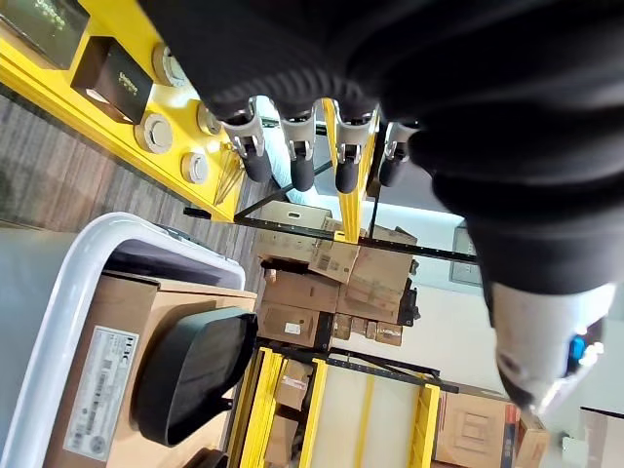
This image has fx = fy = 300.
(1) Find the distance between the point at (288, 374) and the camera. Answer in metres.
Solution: 1.937
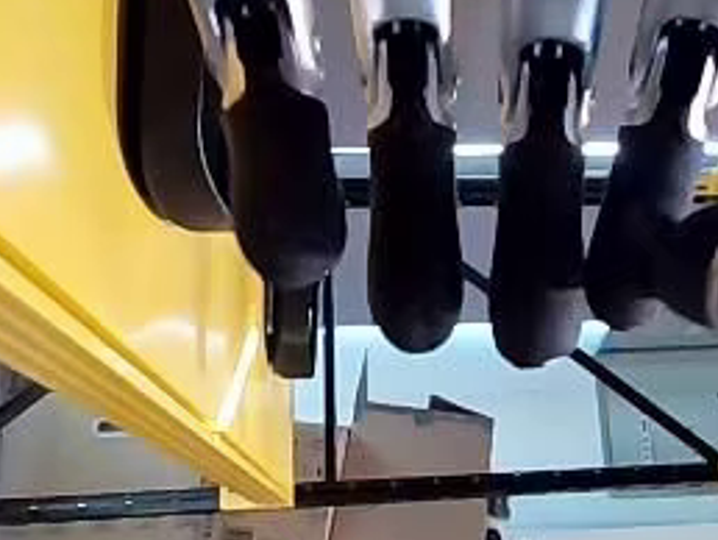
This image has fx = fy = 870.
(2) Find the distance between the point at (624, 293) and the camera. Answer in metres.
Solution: 0.129
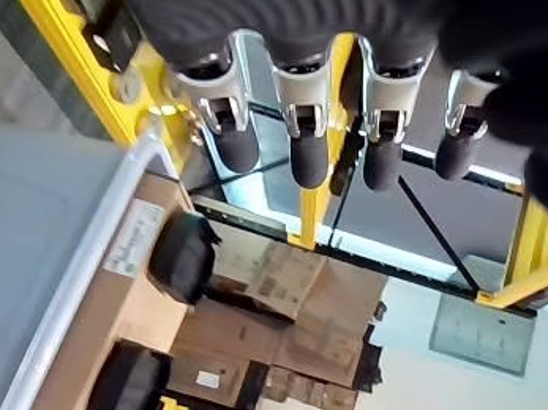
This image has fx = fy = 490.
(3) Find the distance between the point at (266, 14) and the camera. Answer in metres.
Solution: 0.088
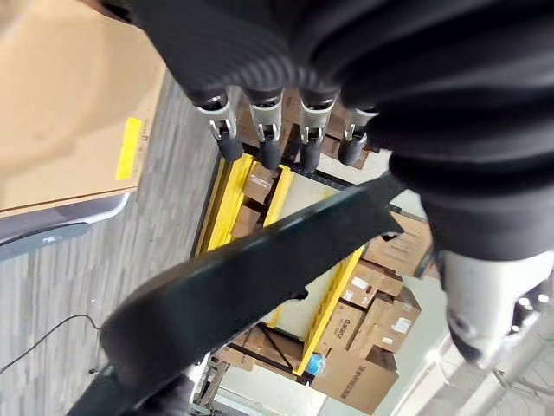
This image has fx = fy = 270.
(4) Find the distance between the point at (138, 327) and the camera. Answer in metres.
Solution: 0.061
